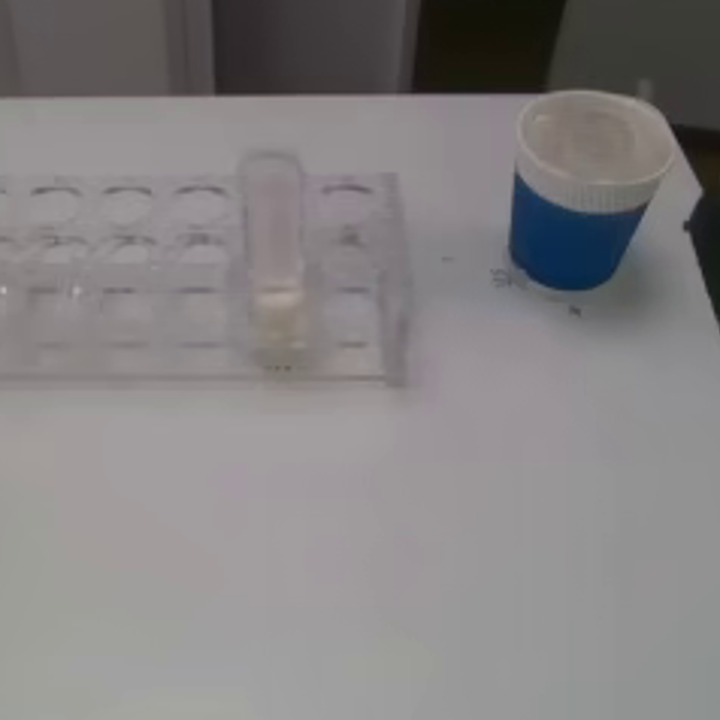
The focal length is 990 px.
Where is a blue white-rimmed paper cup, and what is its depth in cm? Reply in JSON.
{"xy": [594, 137], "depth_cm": 47.5}
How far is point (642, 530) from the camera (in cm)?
42.3
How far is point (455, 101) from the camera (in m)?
0.643
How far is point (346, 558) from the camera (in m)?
0.417
